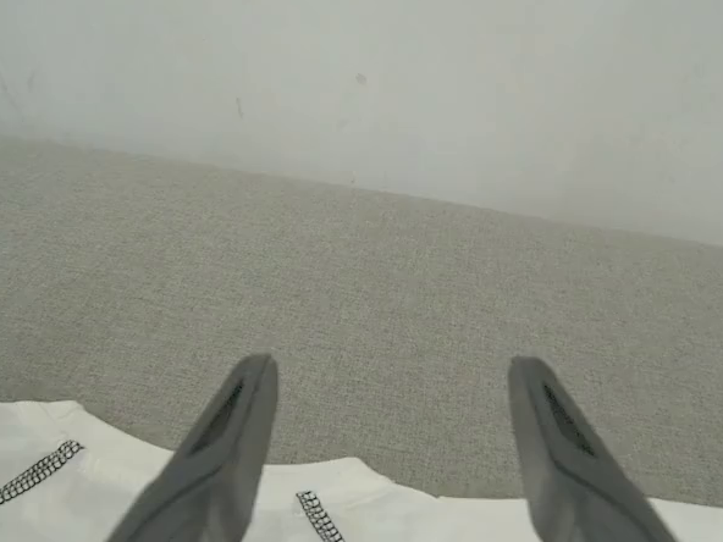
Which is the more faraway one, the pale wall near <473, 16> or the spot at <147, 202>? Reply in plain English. Ranking the pale wall near <473, 16> and the spot at <147, 202> by depth, the farther comes out as the pale wall near <473, 16>.
